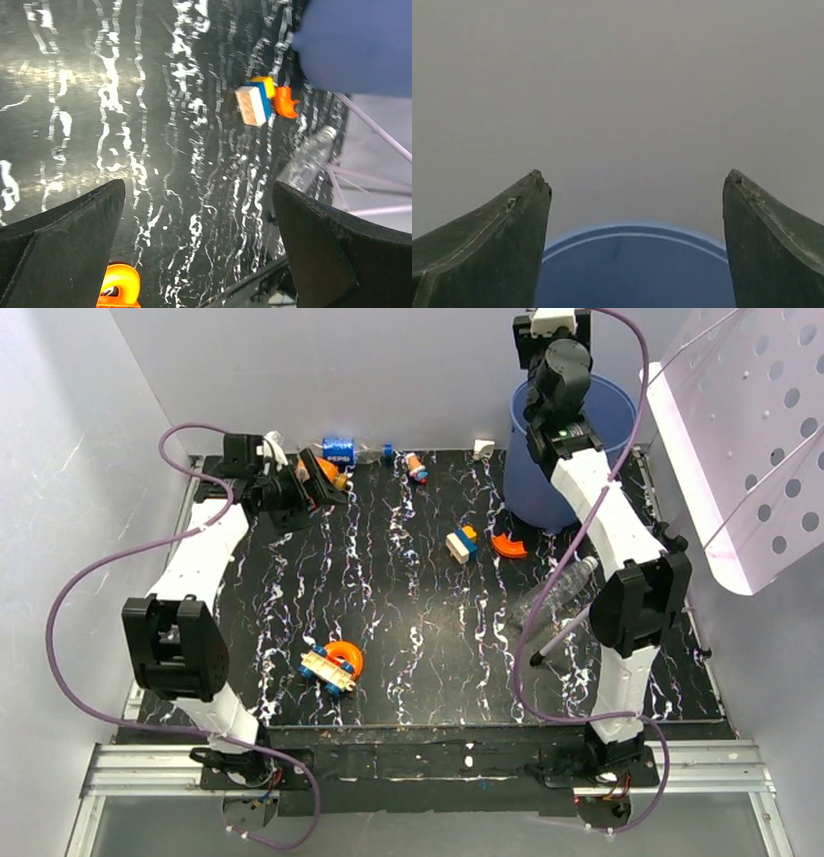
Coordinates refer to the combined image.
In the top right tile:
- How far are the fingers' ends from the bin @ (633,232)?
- approximately 23.0 cm
